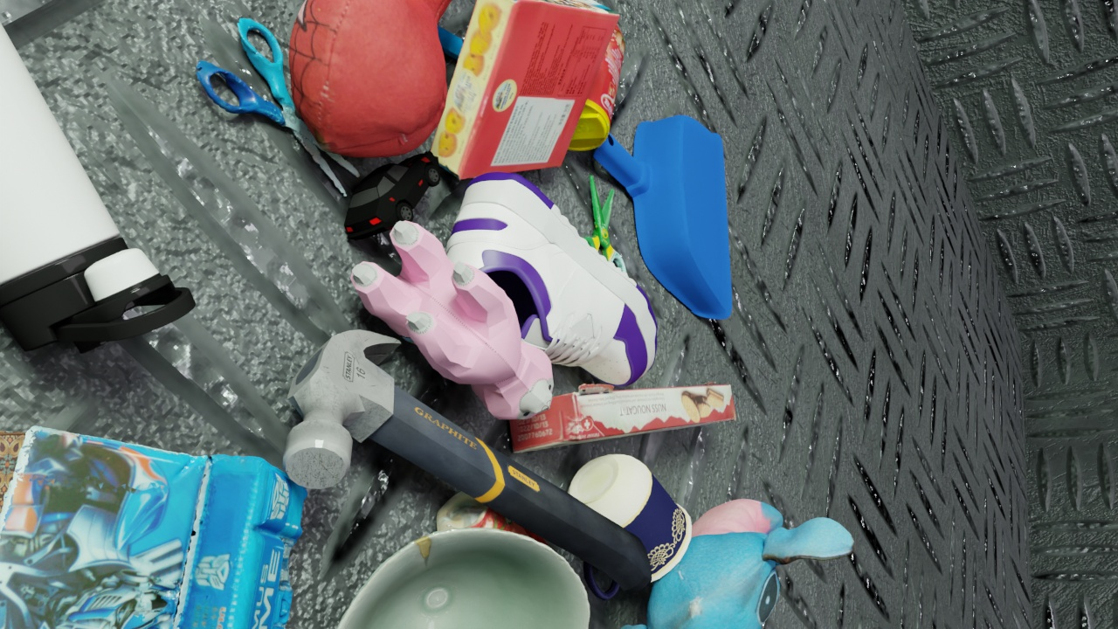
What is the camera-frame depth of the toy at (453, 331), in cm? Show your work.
Opposite edges: (362, 261), (536, 414)
Actual span parallel to the image plane: about 16.0 cm
Span in pixels = sqrt((536 - 362)^2 + (414 - 261)^2) = 232 px
Focal length: about 800 px
Depth = focal length * actual span / span in pixels = 800 * 16.0 / 232 = 55.2 cm
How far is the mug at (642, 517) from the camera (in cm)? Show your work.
Opposite edges: (624, 454), (651, 581)
Actual span parallel to the image plane: about 10.9 cm
Span in pixels = sqrt((651 - 624)^2 + (581 - 454)^2) = 130 px
Depth = focal length * actual span / span in pixels = 800 * 10.9 / 130 = 67.1 cm
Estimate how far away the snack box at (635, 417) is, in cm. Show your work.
Opposite edges: (509, 424), (732, 391)
Actual span parallel to the image plane: about 20.7 cm
Span in pixels = sqrt((732 - 509)^2 + (424 - 391)^2) = 225 px
Depth = focal length * actual span / span in pixels = 800 * 20.7 / 225 = 73.6 cm
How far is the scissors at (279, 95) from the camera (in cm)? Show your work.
Opposite edges: (206, 61), (346, 196)
Actual span parallel to the image plane: about 12.8 cm
Span in pixels = sqrt((346 - 206)^2 + (196 - 61)^2) = 194 px
Depth = focal length * actual span / span in pixels = 800 * 12.8 / 194 = 52.8 cm
